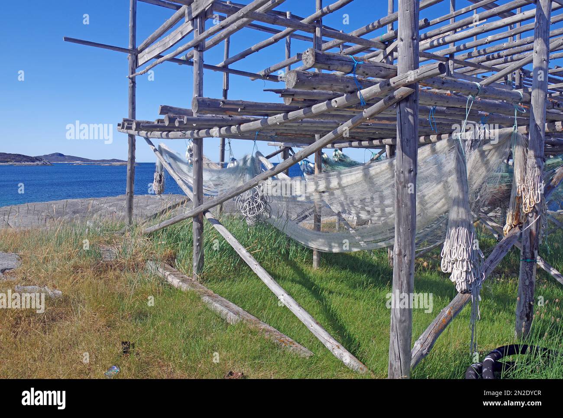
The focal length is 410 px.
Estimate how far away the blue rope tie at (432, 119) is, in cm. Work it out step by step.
Opposite edges: (432, 106), (432, 131)
Physical size ≈ 19.8 cm
Size in pixels = 131 − 106 = 25 px
Distance = focal length × physical size / size in pixels = 410 × 19.8 / 25 = 324.7 cm
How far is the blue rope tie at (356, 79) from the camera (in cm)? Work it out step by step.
Opposite edges: (352, 56), (362, 106)
Physical size ≈ 32.8 cm
Size in pixels = √((362 − 352)² + (106 − 56)²) = 51 px
Distance = focal length × physical size / size in pixels = 410 × 32.8 / 51 = 263.7 cm
